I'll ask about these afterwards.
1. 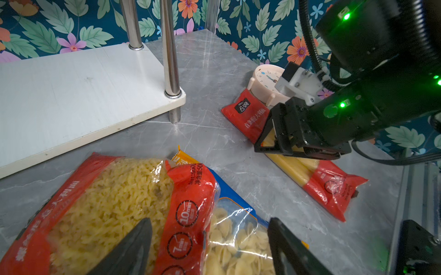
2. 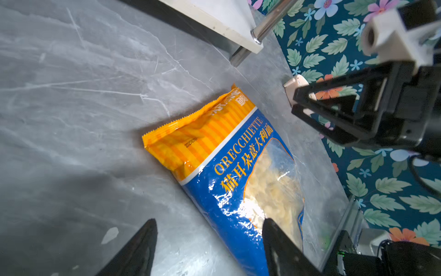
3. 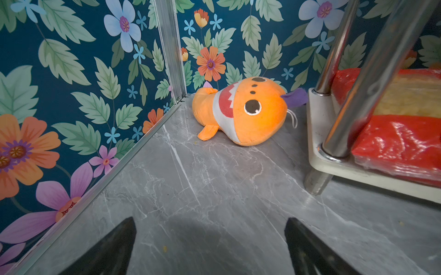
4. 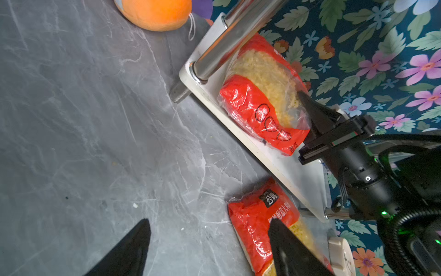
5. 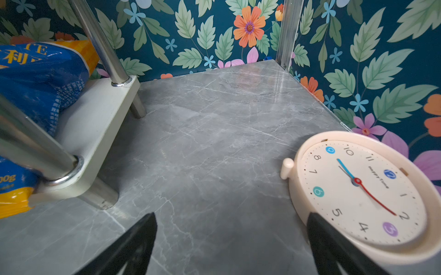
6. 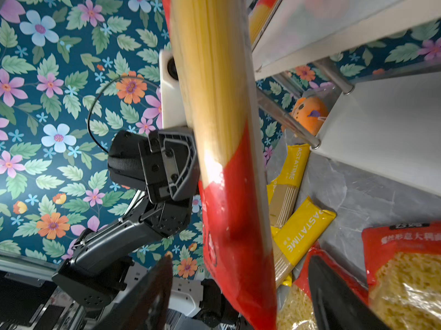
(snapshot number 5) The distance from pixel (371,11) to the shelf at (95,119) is 427 millimeters.
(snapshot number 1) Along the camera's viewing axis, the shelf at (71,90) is 242 millimeters out.
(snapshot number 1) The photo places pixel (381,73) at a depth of 141 millimeters.
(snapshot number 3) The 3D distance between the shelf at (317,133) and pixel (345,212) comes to 96 millimeters.
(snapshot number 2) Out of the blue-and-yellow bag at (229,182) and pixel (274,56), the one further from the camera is pixel (274,56).
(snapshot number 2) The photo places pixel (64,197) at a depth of 122 millimeters.
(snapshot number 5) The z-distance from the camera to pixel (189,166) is 218 millimeters.
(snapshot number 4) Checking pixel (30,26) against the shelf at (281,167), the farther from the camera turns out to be the shelf at (281,167).
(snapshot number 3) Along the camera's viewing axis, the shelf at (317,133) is 196 millimeters out.
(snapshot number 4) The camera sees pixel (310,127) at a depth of 238 millimeters.
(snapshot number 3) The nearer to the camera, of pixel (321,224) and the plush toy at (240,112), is pixel (321,224).
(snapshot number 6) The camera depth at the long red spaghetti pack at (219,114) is 81 millimeters.
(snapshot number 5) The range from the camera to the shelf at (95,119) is 193 millimeters.
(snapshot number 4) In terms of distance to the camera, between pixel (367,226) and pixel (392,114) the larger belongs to pixel (367,226).
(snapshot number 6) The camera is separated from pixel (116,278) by 424 millimeters.
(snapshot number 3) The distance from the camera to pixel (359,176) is 156 millimeters.
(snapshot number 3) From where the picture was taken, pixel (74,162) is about 260 millimeters away.
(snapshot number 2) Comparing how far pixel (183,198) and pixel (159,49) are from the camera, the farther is pixel (159,49).
